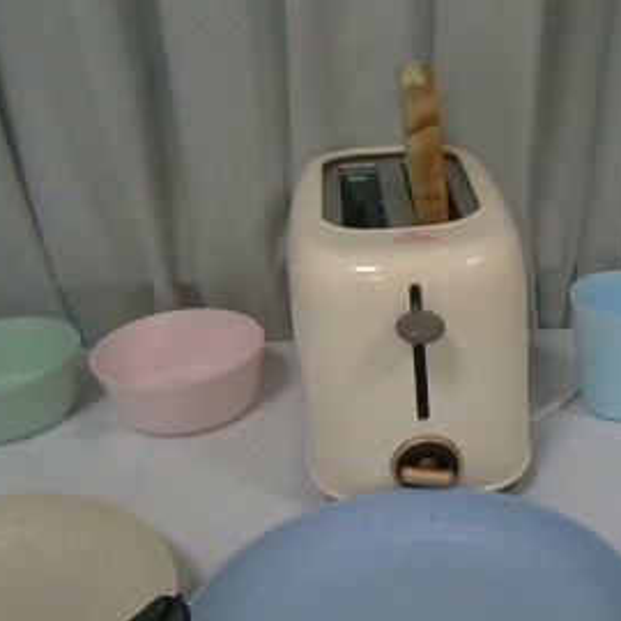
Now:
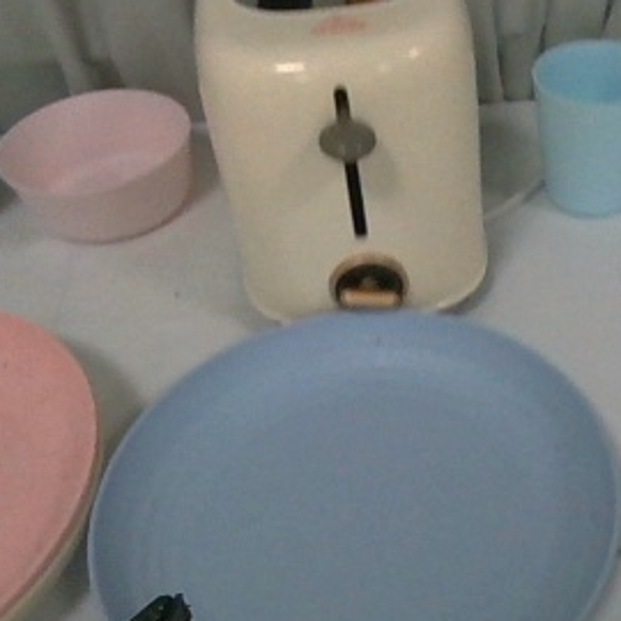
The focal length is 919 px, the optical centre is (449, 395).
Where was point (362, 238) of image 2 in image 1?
[424, 419]
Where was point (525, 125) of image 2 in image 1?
[559, 346]
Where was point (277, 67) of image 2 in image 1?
[359, 269]
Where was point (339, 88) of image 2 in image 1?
[414, 284]
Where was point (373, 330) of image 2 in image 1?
[429, 504]
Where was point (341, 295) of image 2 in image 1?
[401, 472]
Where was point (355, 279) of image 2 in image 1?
[414, 458]
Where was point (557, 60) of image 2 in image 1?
[593, 283]
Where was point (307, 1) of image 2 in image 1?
[383, 223]
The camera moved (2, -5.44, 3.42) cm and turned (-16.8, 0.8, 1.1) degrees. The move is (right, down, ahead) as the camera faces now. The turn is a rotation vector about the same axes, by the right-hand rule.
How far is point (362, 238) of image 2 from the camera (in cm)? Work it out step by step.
In image 1: (424, 419)
Lens distortion: small
With the camera's turn undone = (424, 419) rotated by (16.8, -0.8, -1.1) degrees = (408, 144)
Disparity in y = 144 − 238 = -94 px
Pixels from centre = 144 − 395 = -251 px
Depth = (focal length × move down − pixels from centre × move ahead) ÷ disparity = (919 × (-5.44) − (-251) × 3.42) ÷ (-94) = (-4999.36 − (-858.42)) ÷ (-94) = -4140.94 ÷ (-94) = 44.1 cm
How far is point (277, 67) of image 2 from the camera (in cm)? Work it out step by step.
In image 1: (359, 269)
Lens distortion: small
With the camera's turn undone = (359, 269) rotated by (16.8, -0.8, -1.1) degrees = (332, -24)
Disparity in y = -24 − 67 = -91 px
Pixels from centre = -24 − 395 = -419 px
Depth = (focal length × move down − pixels from centre × move ahead) ÷ disparity = (919 × (-5.44) − (-419) × 3.42) ÷ (-91) = (-4999.36 − (-1432.98)) ÷ (-91) = -3566.38 ÷ (-91) = 39.2 cm
